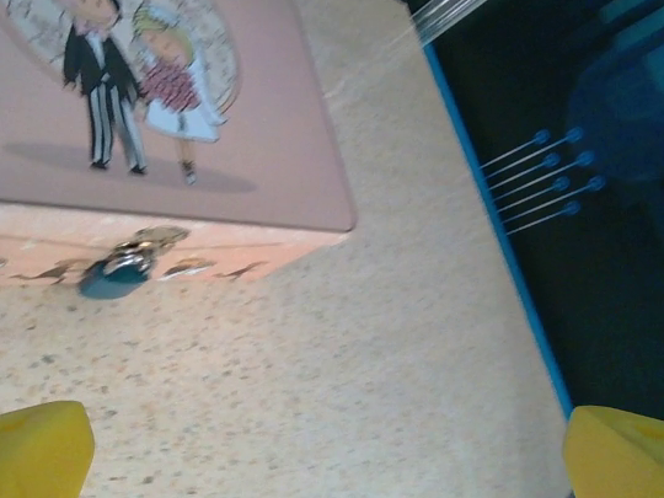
The additional distance from the camera to the surface at (418, 117), beyond the surface at (269, 167), is 0.381 metres.
The Euclidean distance from the surface at (439, 14) to the tiny bluish padlock at (112, 277) measures 0.719 metres.
A string stretched from the surface at (266, 421) to the surface at (269, 167) would measure 0.152 metres.
From where the picture was taken, the tiny bluish padlock at (112, 277) is about 0.206 metres away.
In this image, the depth of the surface at (266, 421) is roughly 0.286 metres.
Along the camera's viewing axis, the surface at (439, 137) is 0.648 metres out.
